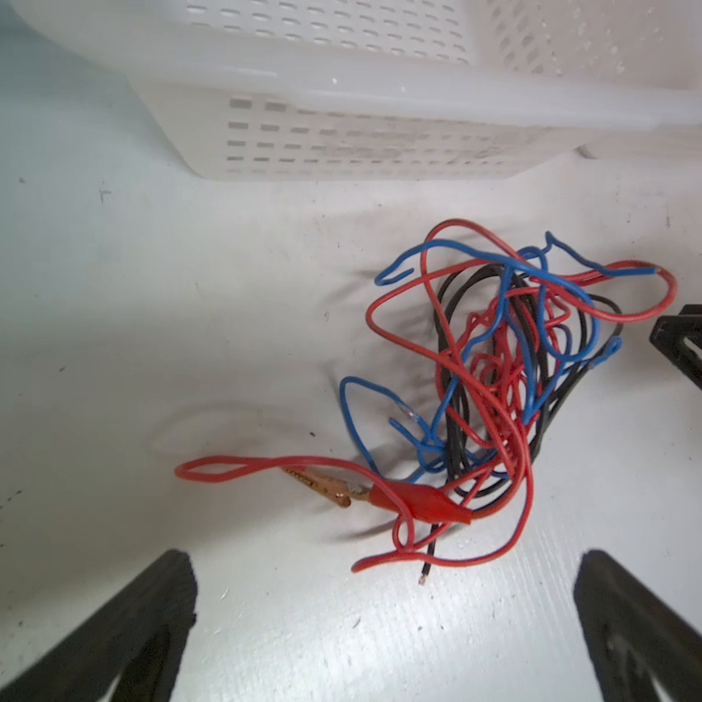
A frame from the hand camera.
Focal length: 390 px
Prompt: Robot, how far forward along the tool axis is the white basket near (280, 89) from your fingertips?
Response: 50mm

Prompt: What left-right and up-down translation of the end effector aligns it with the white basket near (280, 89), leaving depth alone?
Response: Left 25mm / up 98mm

